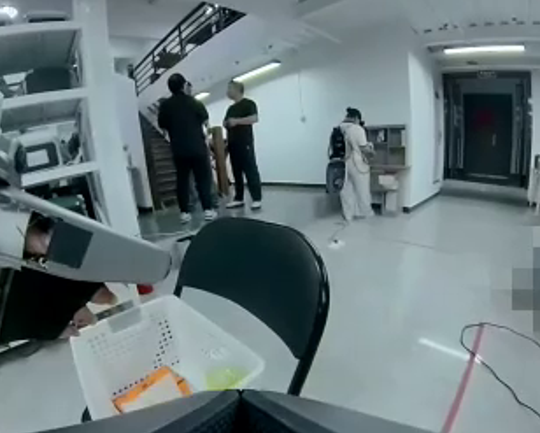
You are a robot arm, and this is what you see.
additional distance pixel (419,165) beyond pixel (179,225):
4.0 feet.
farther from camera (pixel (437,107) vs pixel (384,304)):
Pixel (437,107).
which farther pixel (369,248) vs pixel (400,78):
Pixel (400,78).
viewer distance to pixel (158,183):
13.7 feet.
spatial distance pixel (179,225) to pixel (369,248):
6.5 feet.
